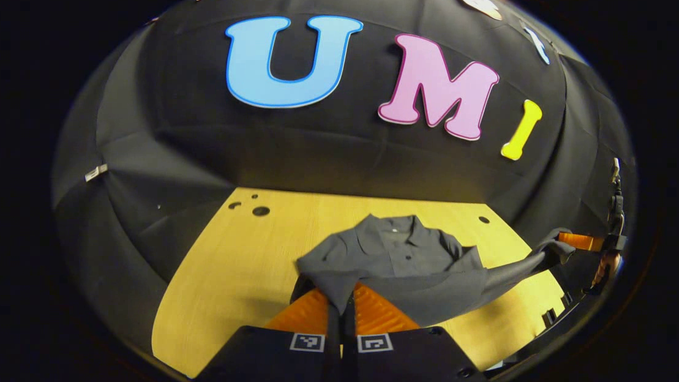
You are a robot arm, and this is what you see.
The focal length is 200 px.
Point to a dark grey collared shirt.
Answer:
<398, 253>
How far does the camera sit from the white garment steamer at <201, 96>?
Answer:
Can't see any white garment steamer
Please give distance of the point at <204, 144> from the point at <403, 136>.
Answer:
~55.5 centimeters
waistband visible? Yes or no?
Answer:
No
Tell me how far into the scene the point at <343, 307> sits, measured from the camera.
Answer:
~9.9 centimeters
